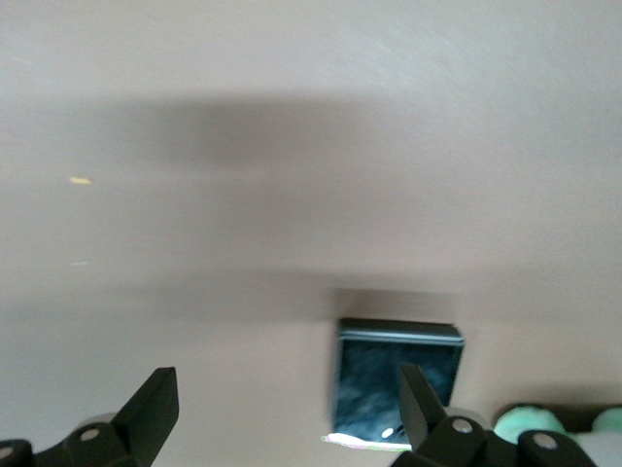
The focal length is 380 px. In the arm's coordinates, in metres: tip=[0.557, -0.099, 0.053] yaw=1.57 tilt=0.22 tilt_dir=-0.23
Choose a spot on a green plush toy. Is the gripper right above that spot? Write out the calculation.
Green plush toy: pixel (601, 443)
Spot straight below the gripper: (299, 303)
Error right in the image: about 0.171 m
Error up in the image: about -0.073 m
Image right, in the arm's axes = (cos(yaw), sin(yaw)) = (cos(1.57), sin(1.57)) = (0.001, 1.000)
Image up, in the arm's axes = (-sin(yaw), cos(yaw)) = (-1.000, 0.001)
Move = error right * image right + error up * image up = 0.171 * (0.001, 1.000) + (-0.073) * (-1.000, 0.001) = (0.073, 0.171) m
Target = tip + move = (0.557, -0.099) + (0.073, 0.171) = (0.630, 0.072) m
Length of the move = sqrt(0.073^2 + 0.171^2) = 0.186 m
Lined up (within 0.02 m)? 0.186 >= 0.02, so no
